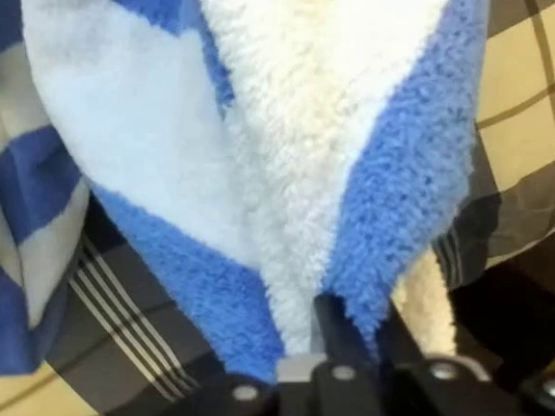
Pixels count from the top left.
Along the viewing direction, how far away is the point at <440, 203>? roughly 15.2 centimetres
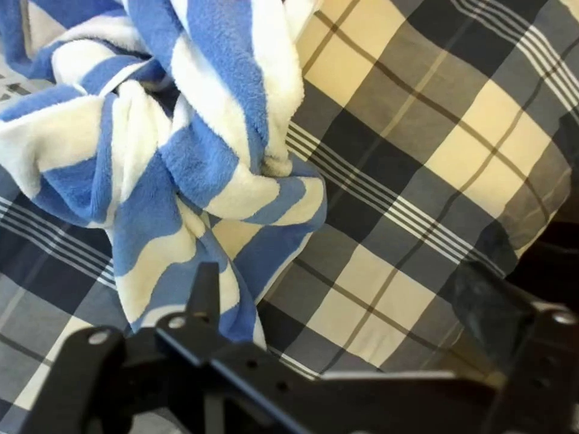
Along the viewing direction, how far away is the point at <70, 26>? roughly 55.6 centimetres
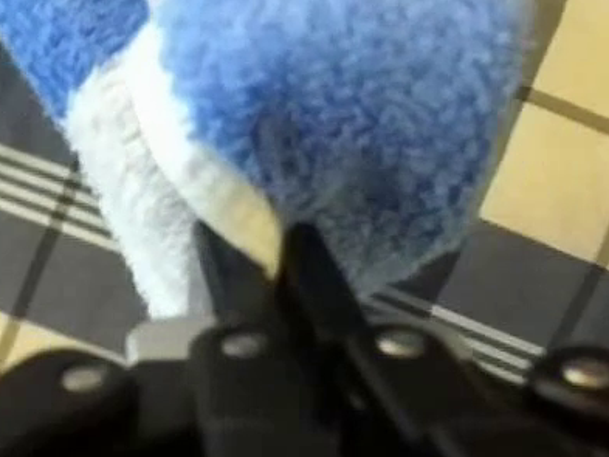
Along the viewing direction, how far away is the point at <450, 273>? roughly 72.5 centimetres
